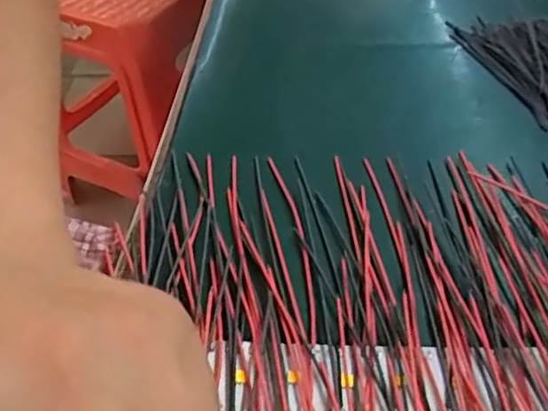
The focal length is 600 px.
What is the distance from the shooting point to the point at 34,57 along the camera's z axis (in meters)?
0.262

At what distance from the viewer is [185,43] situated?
1.051 m

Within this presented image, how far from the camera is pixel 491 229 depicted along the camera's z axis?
0.269m

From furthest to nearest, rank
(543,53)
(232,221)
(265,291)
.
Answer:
(543,53) > (232,221) > (265,291)

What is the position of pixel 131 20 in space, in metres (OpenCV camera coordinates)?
(-0.262, -0.341, 1.114)

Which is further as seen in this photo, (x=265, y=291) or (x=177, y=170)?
(x=177, y=170)

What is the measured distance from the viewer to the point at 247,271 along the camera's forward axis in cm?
25.6

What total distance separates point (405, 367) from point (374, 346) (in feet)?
0.046

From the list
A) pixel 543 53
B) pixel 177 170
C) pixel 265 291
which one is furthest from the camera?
pixel 543 53

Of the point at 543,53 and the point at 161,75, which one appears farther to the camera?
the point at 161,75

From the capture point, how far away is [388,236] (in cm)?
27.0

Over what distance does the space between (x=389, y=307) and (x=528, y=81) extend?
0.194 m

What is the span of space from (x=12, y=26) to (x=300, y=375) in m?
0.190

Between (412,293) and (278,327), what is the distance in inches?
2.30

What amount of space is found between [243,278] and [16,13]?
0.152 meters

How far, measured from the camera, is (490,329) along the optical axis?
0.232 m

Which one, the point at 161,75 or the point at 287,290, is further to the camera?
the point at 161,75

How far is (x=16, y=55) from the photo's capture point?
257 millimetres

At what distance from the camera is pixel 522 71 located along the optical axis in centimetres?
35.9

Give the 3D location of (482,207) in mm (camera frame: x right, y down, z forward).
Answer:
(100, 1, 281)

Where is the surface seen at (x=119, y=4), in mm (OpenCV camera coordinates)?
(-292, -380, 1145)

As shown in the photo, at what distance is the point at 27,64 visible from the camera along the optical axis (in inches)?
10.12

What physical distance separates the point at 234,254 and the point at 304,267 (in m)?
0.031
